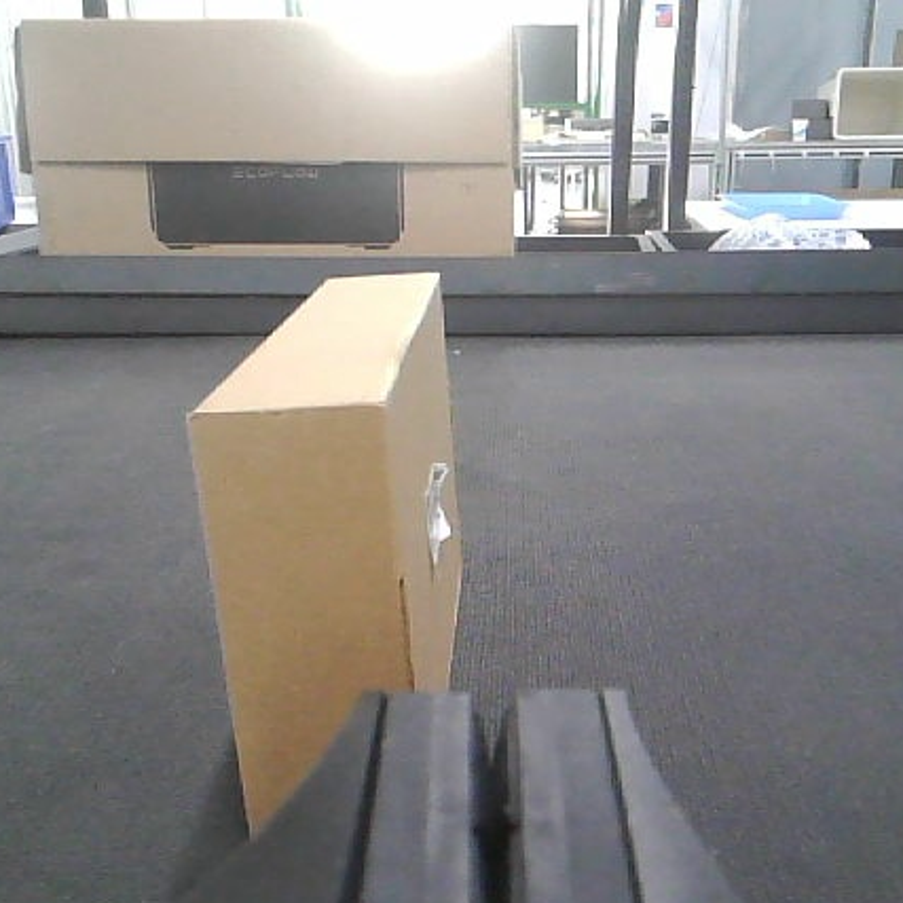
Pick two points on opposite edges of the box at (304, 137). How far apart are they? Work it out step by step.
Actual span ≈ 45.7 cm
Edge pixels: (30, 137), (512, 137)
Span in pixels = 512 − 30 = 482 px
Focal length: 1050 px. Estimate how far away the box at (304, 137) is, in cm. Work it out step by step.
Distance from the camera = focal length × actual span ÷ span in pixels = 1050 × 45.7 ÷ 482 = 99.6 cm
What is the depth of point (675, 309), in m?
1.013
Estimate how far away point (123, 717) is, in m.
0.409
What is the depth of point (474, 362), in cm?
92.6
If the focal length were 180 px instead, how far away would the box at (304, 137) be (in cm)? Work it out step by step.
Distance from the camera = focal length × actual span ÷ span in pixels = 180 × 45.7 ÷ 482 = 17.1 cm
